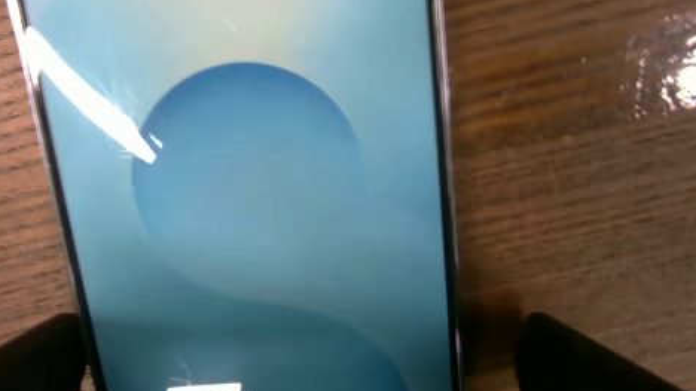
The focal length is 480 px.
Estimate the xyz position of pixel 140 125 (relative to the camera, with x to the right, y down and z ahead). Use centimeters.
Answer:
(-3.7, -1.2, 8.3)

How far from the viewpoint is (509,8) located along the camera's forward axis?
8.8cm

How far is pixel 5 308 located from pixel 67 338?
0.020m

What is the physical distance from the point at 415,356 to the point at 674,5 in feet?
0.266

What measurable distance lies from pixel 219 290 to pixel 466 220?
0.050 m

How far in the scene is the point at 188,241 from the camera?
88 millimetres

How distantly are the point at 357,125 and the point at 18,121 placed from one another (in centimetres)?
6.4

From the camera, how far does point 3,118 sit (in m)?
0.085

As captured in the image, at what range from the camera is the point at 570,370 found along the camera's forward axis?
8.3 cm

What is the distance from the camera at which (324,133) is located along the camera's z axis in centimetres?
8.6

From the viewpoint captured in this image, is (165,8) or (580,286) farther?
(580,286)

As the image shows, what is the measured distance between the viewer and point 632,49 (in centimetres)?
9.2

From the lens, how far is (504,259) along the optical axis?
0.099m

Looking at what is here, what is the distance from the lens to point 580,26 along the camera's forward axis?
0.294 ft

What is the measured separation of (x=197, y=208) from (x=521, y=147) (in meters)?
0.062

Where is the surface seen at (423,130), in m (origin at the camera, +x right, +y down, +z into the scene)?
(0.013, -0.012, 0.088)

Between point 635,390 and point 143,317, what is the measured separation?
0.265 feet

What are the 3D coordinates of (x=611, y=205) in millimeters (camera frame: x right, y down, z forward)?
(51, 2, 99)

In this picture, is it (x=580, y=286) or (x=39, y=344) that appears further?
(x=580, y=286)

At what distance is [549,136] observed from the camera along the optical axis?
9.4 centimetres

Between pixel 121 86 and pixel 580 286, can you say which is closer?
pixel 121 86
